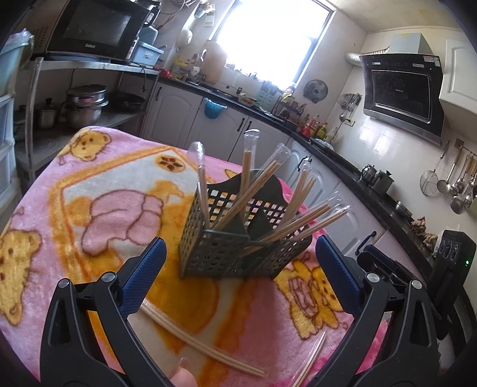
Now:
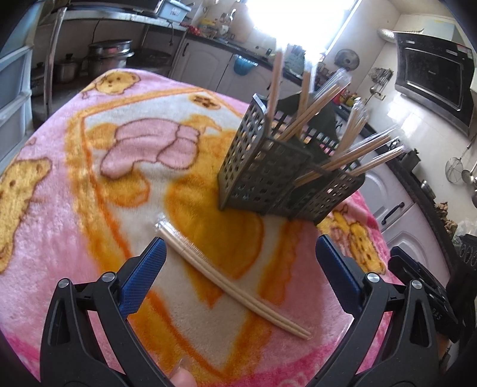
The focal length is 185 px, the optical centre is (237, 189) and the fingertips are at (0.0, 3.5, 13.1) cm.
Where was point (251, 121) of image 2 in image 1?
[195, 211]
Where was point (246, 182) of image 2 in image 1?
[198, 259]
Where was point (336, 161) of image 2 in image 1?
[277, 233]
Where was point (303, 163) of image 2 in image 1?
[243, 243]
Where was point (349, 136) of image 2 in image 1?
[297, 199]
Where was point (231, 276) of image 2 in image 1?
[191, 332]
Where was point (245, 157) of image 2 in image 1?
[192, 241]
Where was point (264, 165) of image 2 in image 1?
[208, 247]
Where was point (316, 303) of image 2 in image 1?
[270, 348]
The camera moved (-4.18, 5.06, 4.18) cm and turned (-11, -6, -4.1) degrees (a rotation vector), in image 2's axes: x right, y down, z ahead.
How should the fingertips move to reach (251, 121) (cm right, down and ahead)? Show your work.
Match in image 1: (195, 211)
Lens distortion: too large to triangulate
Depth by eye ≈ 18.3 cm
Right of the camera ≈ 1.4 cm
Down from the camera ≈ -7.2 cm
Offset = (right, down, depth) - fingertips = (1.4, -7.2, 18.3) - (0.0, 3.5, 13.1) = (1.4, -10.7, 5.2) cm
Between the fingers? no
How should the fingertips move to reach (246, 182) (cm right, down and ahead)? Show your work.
Match in image 1: (198, 259)
Lens distortion: too large to triangulate
Depth by eye ≈ 19.5 cm
Right of the camera = (x - centre x) * depth / focal length = (246 - 237) * 19.5 / 185 = 0.9 cm
Down from the camera = (y - centre y) * depth / focal length = (182 - 189) * 19.5 / 185 = -0.7 cm
Offset = (right, down, depth) - fingertips = (0.9, -0.7, 19.5) - (0.0, 3.5, 13.1) = (0.9, -4.2, 6.4) cm
Between the fingers? no
